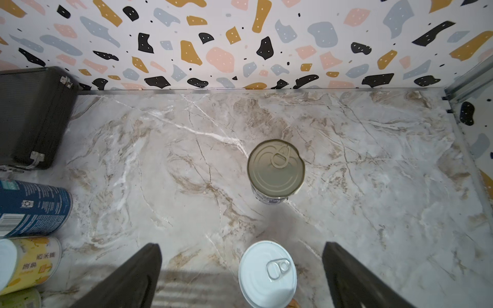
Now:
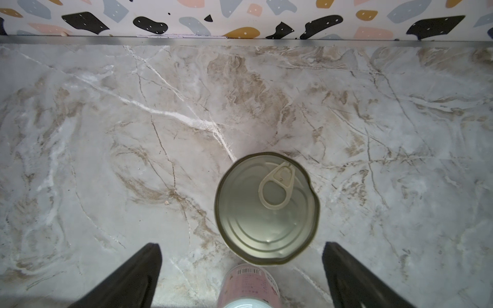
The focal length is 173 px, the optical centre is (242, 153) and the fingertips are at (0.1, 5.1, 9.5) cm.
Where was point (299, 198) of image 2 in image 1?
[293, 162]
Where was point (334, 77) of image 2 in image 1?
[317, 110]
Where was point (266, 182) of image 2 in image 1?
[274, 154]
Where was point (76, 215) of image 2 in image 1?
[139, 202]
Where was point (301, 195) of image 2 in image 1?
[294, 161]
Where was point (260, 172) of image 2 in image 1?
[271, 150]
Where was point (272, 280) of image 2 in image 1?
[283, 249]
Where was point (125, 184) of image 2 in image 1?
[175, 180]
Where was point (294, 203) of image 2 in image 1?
[291, 164]
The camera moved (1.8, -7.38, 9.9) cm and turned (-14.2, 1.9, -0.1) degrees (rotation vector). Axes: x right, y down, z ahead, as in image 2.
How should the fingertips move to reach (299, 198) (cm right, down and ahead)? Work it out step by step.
In image 1: (293, 162)
Lens distortion: small
Corrected for the turn = (293, 162) rotated by (14.2, -1.9, 0.1) degrees = (288, 119)
Shift in y = 119 − 198 = -79 px
Pixels from centre = 119 − 153 = -34 px
Depth = (focal length × move down − pixels from centre × move ahead) ÷ shift = (173 × (-7.38) − (-34) × 9.9) ÷ (-79) = (-1276.74 − (-336.6)) ÷ (-79) = -940.14 ÷ (-79) = 11.9 cm
Right of the camera ≈ 3.9 cm
Down from the camera ≈ 2.9 cm
Offset = (right, down, depth) − fingertips = (3.9, 2.9, 11.9) − (0.1, 5.1, 9.5) = (3.8, -2.2, 2.4) cm
Would closing now pinch that exact spot? no
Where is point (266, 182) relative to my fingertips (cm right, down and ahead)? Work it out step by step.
In image 1: (274, 154)
Lens distortion: small
Corrected for the turn = (274, 154) rotated by (14.2, -1.9, 0.1) degrees = (269, 110)
Shift in y = 110 − 182 = -72 px
Pixels from centre = 110 − 153 = -43 px
Depth = (focal length × move down − pixels from centre × move ahead) ÷ shift = (173 × (-7.38) − (-43) × 9.9) ÷ (-72) = (-1276.74 − (-425.7)) ÷ (-72) = -851.04 ÷ (-72) = 11.8 cm
Right of the camera = (x − centre x) × depth ÷ focal length = (266 − 242) × 11.8 ÷ 173 = 1.6 cm
Down from the camera = (y − centre y) × depth ÷ focal length = (182 − 153) × 11.8 ÷ 173 = 2.0 cm
Offset = (right, down, depth) − fingertips = (1.6, 2.0, 11.8) − (0.1, 5.1, 9.5) = (1.5, -3.1, 2.3) cm
Would closing now pinch that exact spot? no
